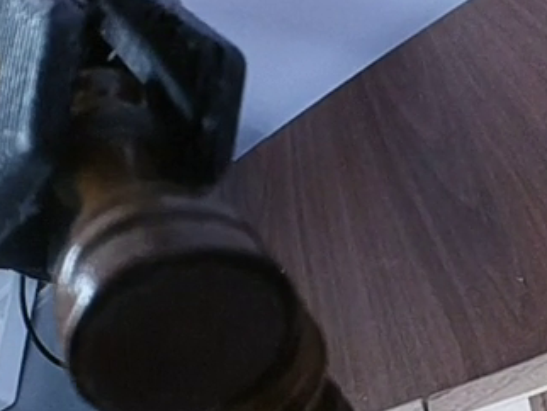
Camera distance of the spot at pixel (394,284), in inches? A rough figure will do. That's 16 in.
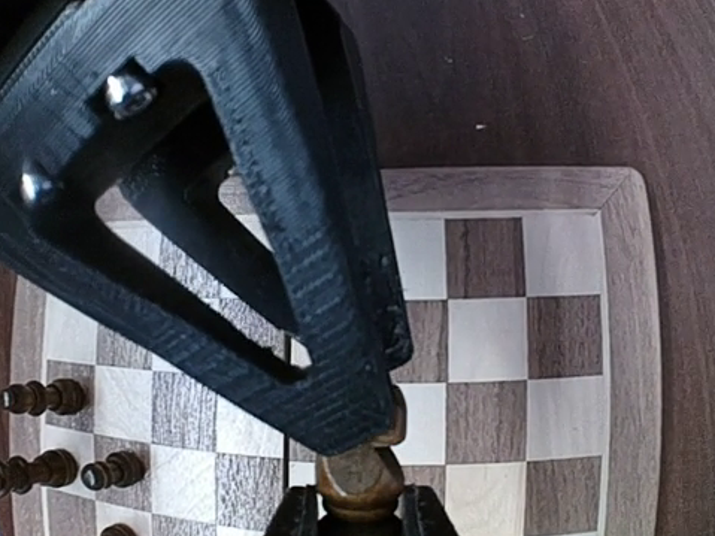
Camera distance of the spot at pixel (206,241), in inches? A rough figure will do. That's 4 in.
